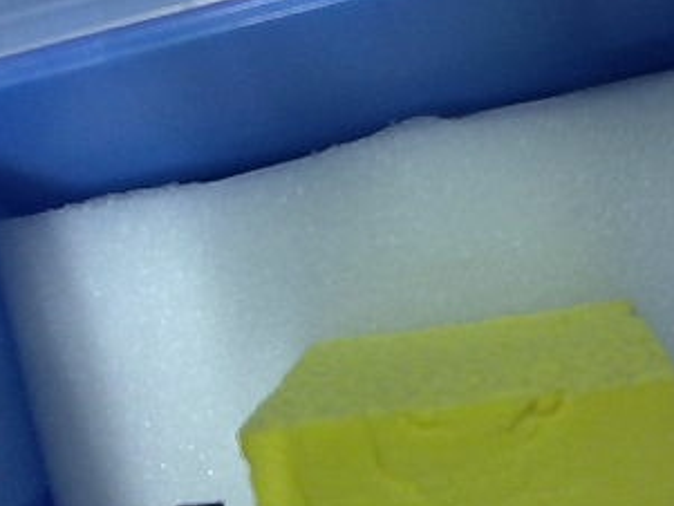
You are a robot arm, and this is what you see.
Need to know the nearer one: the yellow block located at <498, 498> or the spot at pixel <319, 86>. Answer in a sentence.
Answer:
Of the yellow block located at <498, 498> and the spot at pixel <319, 86>, the camera is closer to the yellow block located at <498, 498>.
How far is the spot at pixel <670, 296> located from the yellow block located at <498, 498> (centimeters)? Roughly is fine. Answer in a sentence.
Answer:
As the crow flies, the spot at pixel <670, 296> to the yellow block located at <498, 498> is 7 centimeters.
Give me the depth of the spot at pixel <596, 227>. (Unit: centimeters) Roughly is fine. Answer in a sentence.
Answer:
The spot at pixel <596, 227> is at a depth of 19 centimeters.
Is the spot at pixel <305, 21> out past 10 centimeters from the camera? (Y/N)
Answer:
Y
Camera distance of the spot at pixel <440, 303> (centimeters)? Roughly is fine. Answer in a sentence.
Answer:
From where the picture was taken, the spot at pixel <440, 303> is about 19 centimeters away.
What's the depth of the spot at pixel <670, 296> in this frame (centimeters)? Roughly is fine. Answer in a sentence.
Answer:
The spot at pixel <670, 296> is at a depth of 19 centimeters.
